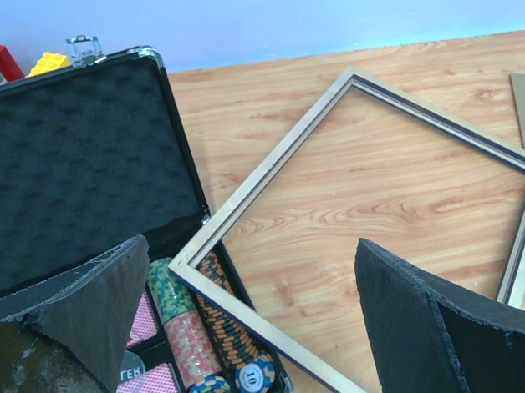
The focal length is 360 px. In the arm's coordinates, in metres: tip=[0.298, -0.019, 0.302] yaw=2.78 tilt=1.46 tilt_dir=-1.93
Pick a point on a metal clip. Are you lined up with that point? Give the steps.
Metal clip: at (88, 57)
Going straight down, the gripper lands at: (255, 357)
Gap right in the image ≈ -0.141 m
Gap up in the image ≈ 0.204 m
Image right, in the arm's axes = (cos(yaw), sin(yaw)) = (cos(2.78), sin(2.78)) = (-0.935, 0.354)
Image up, in the arm's axes = (-sin(yaw), cos(yaw)) = (-0.354, -0.935)
Move = gap right · image right + gap up · image up = -0.141 · (-0.935, 0.354) + 0.204 · (-0.354, -0.935) = (0.060, -0.241) m
Target = tip + move = (0.298, -0.019) + (0.060, -0.241) = (0.358, -0.260) m
Length of the move = √(0.060² + (-0.241)²) = 0.248 m
Lined up (within 0.02 m)? 0.248 ≥ 0.02, so no
